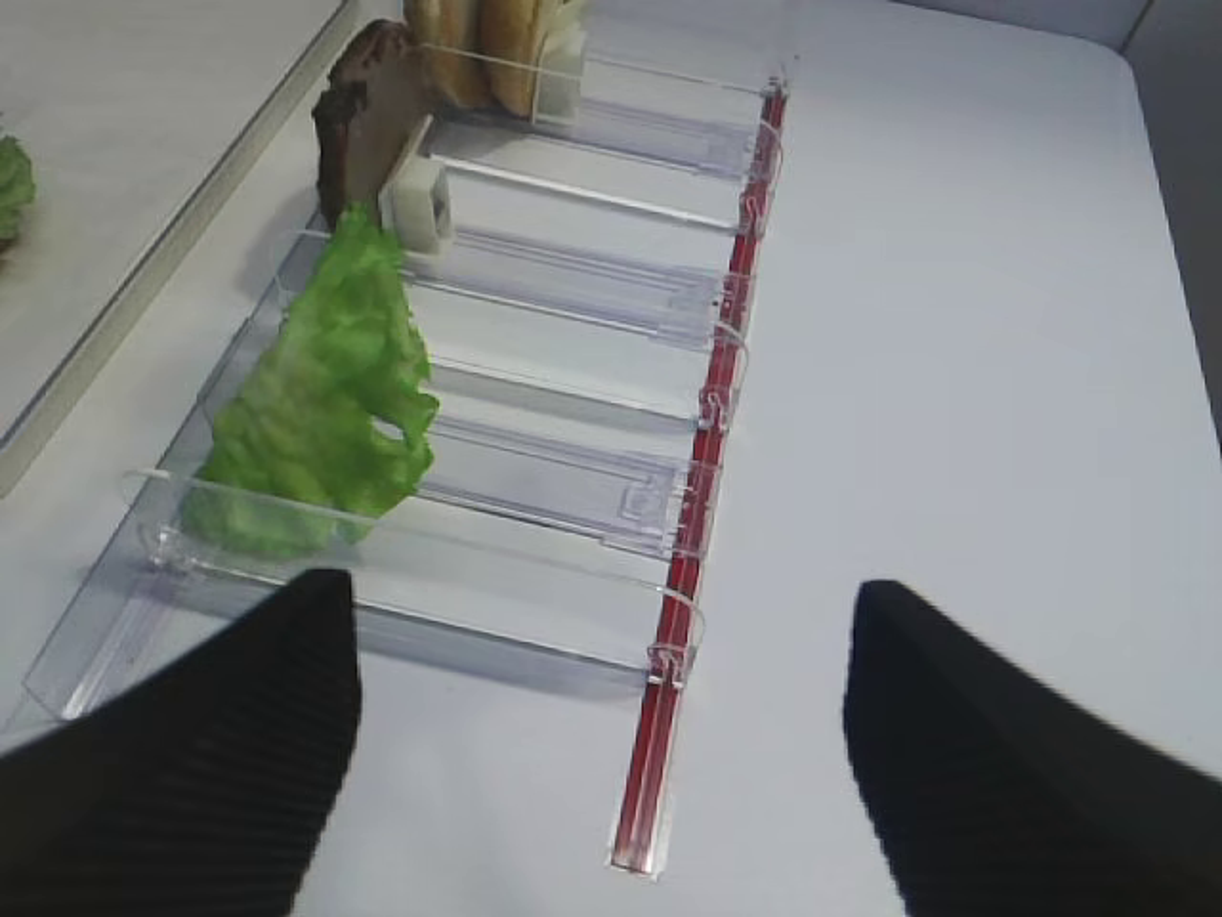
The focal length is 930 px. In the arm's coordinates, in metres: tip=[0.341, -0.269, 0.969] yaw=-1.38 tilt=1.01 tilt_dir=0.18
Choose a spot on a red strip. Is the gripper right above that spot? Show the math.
Red strip: pixel (659, 705)
Spot straight below the gripper: (594, 882)
Offset right in the picture ≈ 0.020 m
Offset up in the picture ≈ 0.050 m
Picture right, in the arm's axes = (cos(yaw), sin(yaw)) = (cos(-1.38), sin(-1.38)) = (0.190, -0.982)
Picture up, in the arm's axes = (-sin(yaw), cos(yaw)) = (0.982, 0.190)
Move = offset right × picture right + offset up × picture up = 0.020 × (0.190, -0.982) + 0.050 × (0.982, 0.190) = (0.053, -0.010) m
Target = tip + move = (0.341, -0.269) + (0.053, -0.010) = (0.394, -0.279) m
Length of the move = √(0.053² + (-0.010)²) = 0.054 m
Lined up (within 0.02 m)? 0.054 ≥ 0.02, so no
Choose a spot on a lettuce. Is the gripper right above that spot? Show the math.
Lettuce: pixel (329, 419)
Spot straight below the gripper: (594, 882)
Offset right in the picture ≈ -0.083 m
Offset up in the picture ≈ 0.116 m
Picture right, in the arm's axes = (cos(yaw), sin(yaw)) = (cos(-1.38), sin(-1.38)) = (0.190, -0.982)
Picture up, in the arm's axes = (-sin(yaw), cos(yaw)) = (0.982, 0.190)
Move = offset right × picture right + offset up × picture up = -0.083 × (0.190, -0.982) + 0.116 × (0.982, 0.190) = (0.098, 0.104) m
Target = tip + move = (0.341, -0.269) + (0.098, 0.104) = (0.439, -0.165) m
Length of the move = √(0.098² + 0.104²) = 0.143 m
Lined up (within 0.02 m)? 0.143 ≥ 0.02, so no
